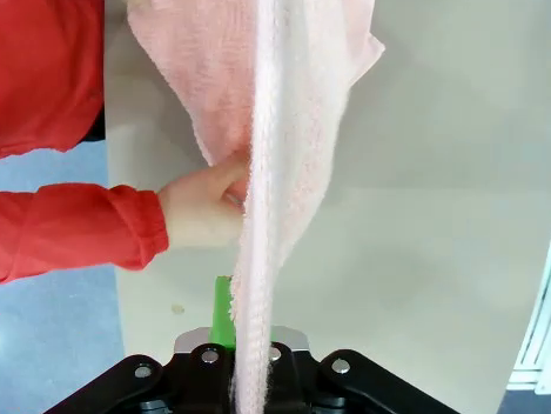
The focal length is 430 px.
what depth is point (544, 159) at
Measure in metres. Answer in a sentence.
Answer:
The camera sees point (544, 159) at a depth of 0.442 meters.
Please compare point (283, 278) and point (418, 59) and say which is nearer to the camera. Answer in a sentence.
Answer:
Of point (283, 278) and point (418, 59), the shallower in depth is point (418, 59).
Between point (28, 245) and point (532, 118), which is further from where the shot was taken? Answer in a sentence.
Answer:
Given point (532, 118) and point (28, 245), the farther one from the lens is point (532, 118).
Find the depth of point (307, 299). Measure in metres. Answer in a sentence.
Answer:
Point (307, 299) appears at a camera distance of 0.553 meters.
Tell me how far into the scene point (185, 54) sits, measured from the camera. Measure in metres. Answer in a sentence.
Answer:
The distance from the camera to point (185, 54) is 0.452 meters.
